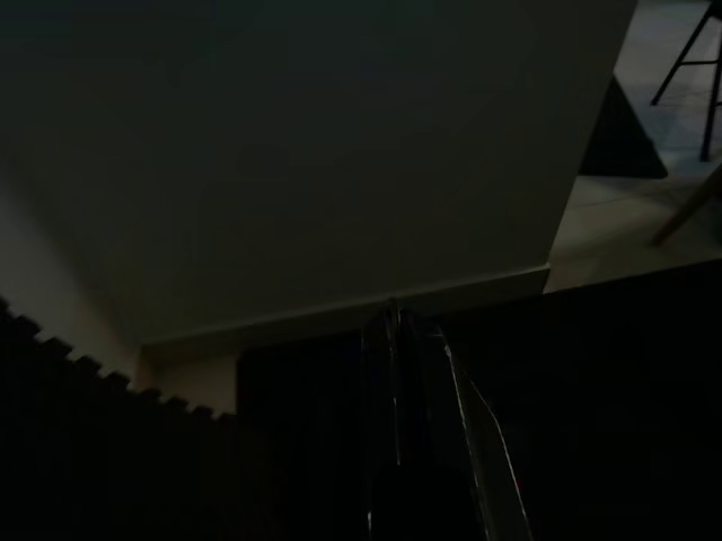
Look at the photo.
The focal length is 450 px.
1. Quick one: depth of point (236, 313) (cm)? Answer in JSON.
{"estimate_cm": 90.1}
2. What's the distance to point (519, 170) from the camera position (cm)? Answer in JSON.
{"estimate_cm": 80.6}
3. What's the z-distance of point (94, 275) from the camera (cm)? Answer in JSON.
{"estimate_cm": 77.5}
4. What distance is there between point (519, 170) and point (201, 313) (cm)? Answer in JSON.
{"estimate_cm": 65.4}
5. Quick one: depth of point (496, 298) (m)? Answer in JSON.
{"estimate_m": 1.027}
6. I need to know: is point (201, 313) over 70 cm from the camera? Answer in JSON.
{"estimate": true}
